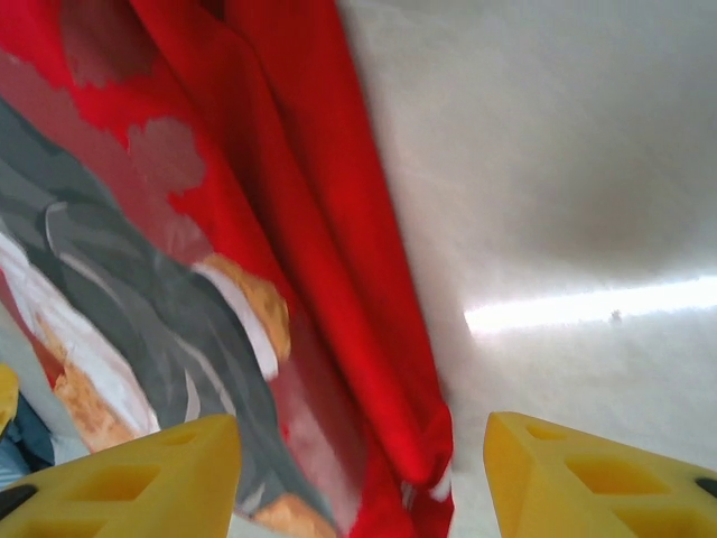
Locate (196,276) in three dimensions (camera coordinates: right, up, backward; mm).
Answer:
(-39, -1, -110)

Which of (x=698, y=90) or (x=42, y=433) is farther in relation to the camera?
(x=42, y=433)

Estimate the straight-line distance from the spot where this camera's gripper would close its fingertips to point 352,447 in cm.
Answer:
3.4

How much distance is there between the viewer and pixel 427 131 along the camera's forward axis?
0.104 m

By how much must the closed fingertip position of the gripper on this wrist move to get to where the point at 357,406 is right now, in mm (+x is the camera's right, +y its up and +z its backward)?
(0, -4, -33)

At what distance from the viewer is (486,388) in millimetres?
138

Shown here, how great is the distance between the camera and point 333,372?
0.120 meters

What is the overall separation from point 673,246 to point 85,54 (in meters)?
0.125

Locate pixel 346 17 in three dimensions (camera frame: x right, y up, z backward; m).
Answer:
(-0.001, 0.057, -0.098)

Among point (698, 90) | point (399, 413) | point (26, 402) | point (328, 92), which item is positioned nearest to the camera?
point (698, 90)

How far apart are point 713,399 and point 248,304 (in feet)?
0.381

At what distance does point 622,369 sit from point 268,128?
0.108m

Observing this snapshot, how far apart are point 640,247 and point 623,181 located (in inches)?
0.63

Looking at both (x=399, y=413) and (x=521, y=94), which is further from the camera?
(x=399, y=413)

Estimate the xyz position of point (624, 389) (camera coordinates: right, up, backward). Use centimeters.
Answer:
(7.2, -3.2, -11.6)

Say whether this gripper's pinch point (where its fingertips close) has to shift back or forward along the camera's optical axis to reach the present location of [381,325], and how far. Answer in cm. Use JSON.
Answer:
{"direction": "forward", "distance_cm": 3.1}

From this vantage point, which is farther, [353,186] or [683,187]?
[353,186]

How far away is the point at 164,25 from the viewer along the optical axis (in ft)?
0.286

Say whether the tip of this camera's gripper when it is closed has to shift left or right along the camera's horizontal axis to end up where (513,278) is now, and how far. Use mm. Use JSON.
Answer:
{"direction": "right", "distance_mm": 40}

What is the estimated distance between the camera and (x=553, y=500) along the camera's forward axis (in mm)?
63

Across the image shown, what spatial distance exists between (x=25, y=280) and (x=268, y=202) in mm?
90

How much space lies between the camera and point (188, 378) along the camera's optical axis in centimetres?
13.2

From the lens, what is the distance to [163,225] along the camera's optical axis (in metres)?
0.104

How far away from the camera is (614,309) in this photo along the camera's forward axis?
0.106 metres

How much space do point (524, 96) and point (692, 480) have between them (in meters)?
0.073

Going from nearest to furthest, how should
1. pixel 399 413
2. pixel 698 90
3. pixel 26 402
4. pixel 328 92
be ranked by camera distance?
pixel 698 90, pixel 328 92, pixel 399 413, pixel 26 402

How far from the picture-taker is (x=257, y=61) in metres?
0.099
